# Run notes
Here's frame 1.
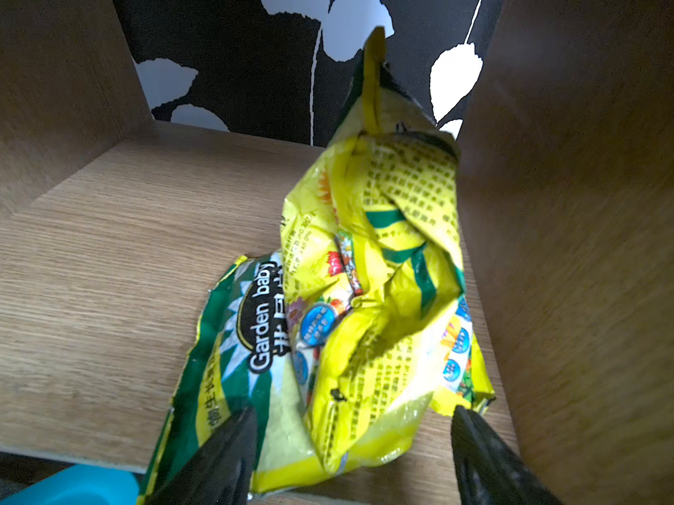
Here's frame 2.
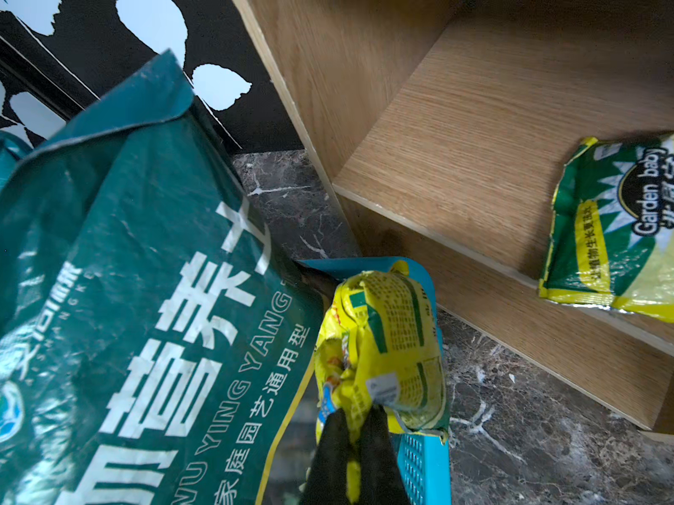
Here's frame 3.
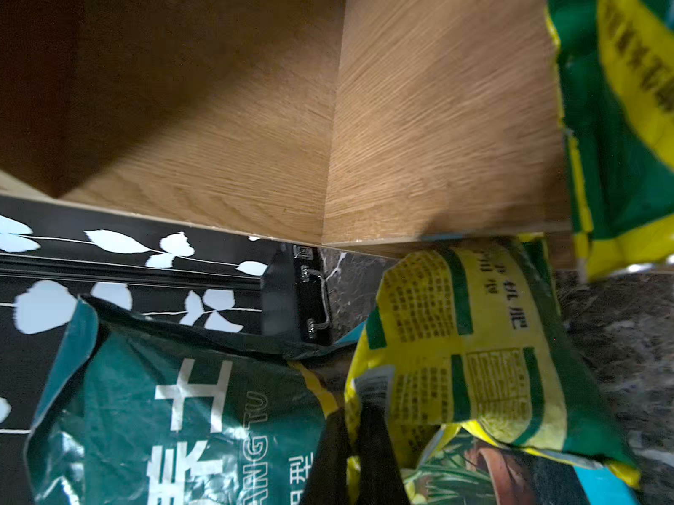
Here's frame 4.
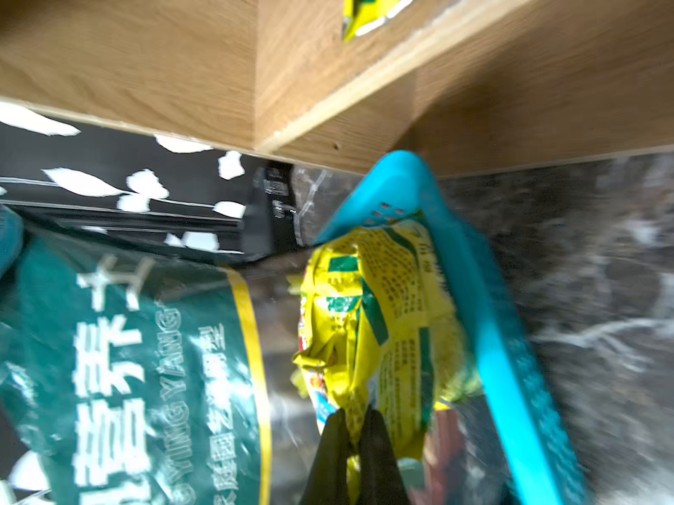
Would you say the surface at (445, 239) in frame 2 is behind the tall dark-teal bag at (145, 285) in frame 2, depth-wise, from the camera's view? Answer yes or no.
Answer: Yes
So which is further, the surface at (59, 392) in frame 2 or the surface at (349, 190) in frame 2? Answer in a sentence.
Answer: From the camera's viewpoint, the farther of the surface at (59, 392) in frame 2 and the surface at (349, 190) in frame 2 is the surface at (349, 190) in frame 2.
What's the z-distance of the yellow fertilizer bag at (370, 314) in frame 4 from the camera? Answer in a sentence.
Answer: The yellow fertilizer bag at (370, 314) in frame 4 lies at roughly 3.9 inches from the camera.
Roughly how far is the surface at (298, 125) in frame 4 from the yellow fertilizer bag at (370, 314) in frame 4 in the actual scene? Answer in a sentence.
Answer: The surface at (298, 125) in frame 4 and the yellow fertilizer bag at (370, 314) in frame 4 are 3.9 inches apart.
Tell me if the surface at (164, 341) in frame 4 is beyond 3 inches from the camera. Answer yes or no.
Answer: Yes
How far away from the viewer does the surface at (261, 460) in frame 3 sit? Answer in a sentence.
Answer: The surface at (261, 460) in frame 3 is at a depth of 5.0 inches.
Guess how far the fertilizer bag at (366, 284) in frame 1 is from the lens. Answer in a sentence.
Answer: The fertilizer bag at (366, 284) in frame 1 has a depth from the camera of 3.4 inches.
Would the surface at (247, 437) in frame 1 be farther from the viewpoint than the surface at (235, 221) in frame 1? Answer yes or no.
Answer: No
